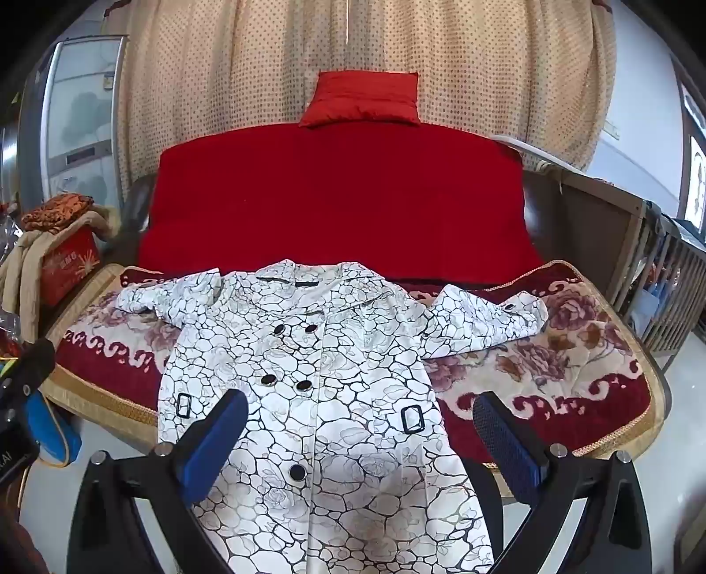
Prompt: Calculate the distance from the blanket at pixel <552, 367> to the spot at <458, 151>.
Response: about 698 mm

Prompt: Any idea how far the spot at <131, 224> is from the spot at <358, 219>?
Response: about 1102 mm

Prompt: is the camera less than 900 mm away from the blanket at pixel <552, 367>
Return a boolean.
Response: true

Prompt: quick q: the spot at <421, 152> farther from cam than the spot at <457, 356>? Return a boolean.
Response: true

